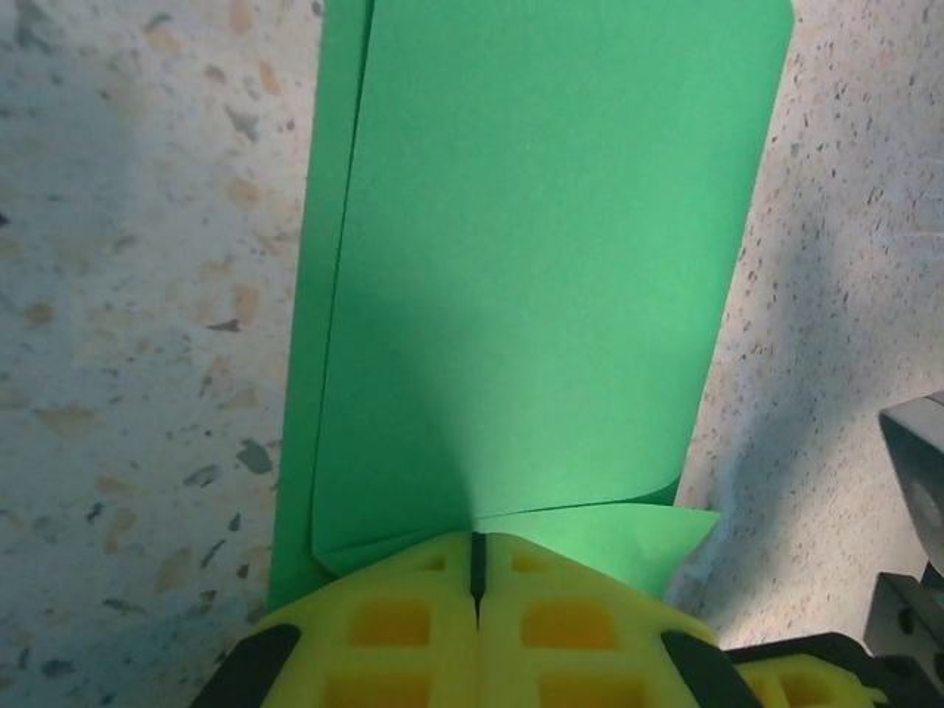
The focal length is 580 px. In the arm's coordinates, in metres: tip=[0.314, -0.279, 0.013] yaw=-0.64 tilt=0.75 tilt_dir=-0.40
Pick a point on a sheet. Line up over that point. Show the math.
Sheet: pixel (547, 266)
Where the gripper would land: (468, 555)
Error right in the picture ≈ 0.015 m
Error up in the picture ≈ 0.046 m
Picture right, in the arm's axes = (cos(yaw), sin(yaw)) = (cos(-0.64), sin(-0.64)) = (0.802, -0.597)
Picture up, in the arm's axes = (-sin(yaw), cos(yaw)) = (0.597, 0.802)
Move = error right × picture right + error up × picture up = 0.015 × (0.802, -0.597) + 0.046 × (0.597, 0.802) = (0.039, 0.028) m
Goal = tip + move = (0.314, -0.279) + (0.039, 0.028) = (0.353, -0.251) m
Distance to move = √(0.039² + 0.028²) = 0.048 m
Lined up already (within 0.02 m)? 0.048 ≥ 0.02, so no
